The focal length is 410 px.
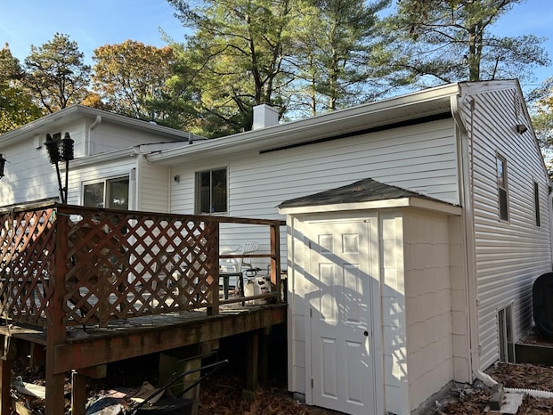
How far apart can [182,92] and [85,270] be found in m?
15.5

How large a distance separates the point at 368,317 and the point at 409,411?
3.29 feet

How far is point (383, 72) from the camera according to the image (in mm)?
16832

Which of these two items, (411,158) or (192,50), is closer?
(411,158)

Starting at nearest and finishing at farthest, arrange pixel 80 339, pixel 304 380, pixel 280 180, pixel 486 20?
pixel 80 339 < pixel 304 380 < pixel 280 180 < pixel 486 20

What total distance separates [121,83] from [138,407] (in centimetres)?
2363

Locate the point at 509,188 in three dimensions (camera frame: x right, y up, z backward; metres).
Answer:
(4.41, 0.36, -7.73)

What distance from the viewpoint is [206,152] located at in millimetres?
8057

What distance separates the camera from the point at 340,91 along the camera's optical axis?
1765 centimetres

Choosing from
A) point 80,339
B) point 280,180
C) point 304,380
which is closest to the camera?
point 80,339

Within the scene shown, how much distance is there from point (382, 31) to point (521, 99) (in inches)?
386

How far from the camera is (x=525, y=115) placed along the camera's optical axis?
9.32 meters

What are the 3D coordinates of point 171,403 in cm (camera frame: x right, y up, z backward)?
(-89, -165, -345)

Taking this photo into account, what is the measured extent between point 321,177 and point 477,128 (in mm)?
2476

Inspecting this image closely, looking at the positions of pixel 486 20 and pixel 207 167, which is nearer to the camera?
pixel 207 167

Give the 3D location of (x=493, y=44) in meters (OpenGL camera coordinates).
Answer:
(8.35, 6.24, -15.74)

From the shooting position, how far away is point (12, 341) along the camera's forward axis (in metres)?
4.20

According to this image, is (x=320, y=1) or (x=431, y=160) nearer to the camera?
(x=431, y=160)

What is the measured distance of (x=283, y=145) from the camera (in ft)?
24.5

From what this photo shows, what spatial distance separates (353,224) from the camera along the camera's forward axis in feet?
15.5

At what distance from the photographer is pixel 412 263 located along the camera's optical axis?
14.9 ft

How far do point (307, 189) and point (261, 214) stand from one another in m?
1.11

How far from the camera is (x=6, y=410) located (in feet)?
14.6
